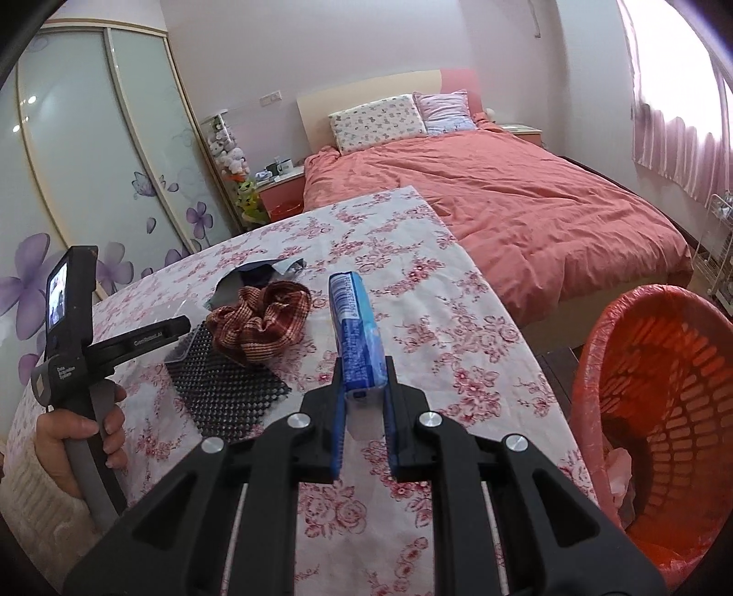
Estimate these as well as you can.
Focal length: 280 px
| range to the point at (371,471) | 137 millimeters |
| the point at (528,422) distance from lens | 133 millimeters |
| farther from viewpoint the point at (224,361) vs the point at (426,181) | the point at (426,181) |
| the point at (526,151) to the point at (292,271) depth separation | 989 millimeters |
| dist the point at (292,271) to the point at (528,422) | 232 millimeters |
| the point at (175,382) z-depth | 222 millimeters |
